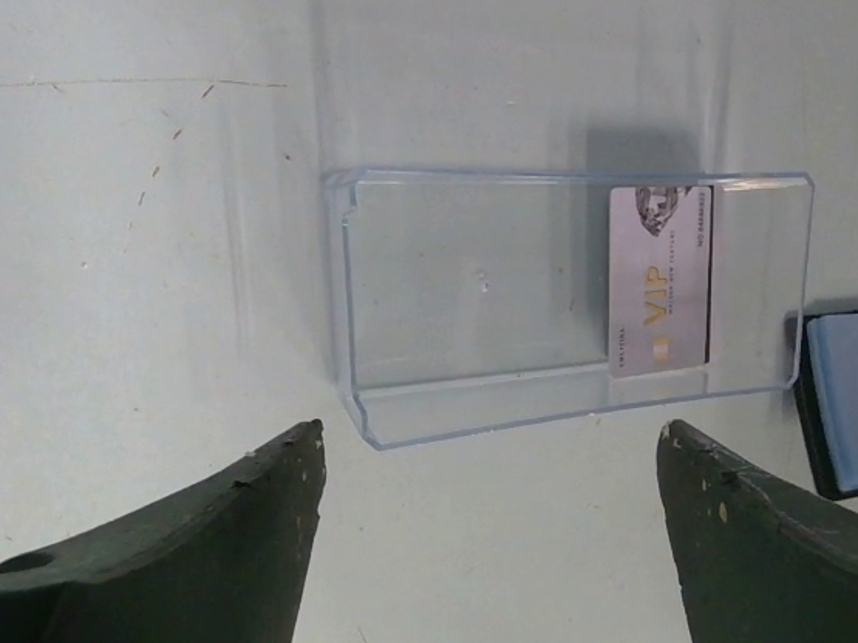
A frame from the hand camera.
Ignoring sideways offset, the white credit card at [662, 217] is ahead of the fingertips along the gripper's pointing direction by 16.0 cm.
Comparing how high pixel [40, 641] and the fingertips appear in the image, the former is lower.
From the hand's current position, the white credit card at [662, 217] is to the right.
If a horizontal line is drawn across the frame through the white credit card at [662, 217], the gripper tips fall below it.
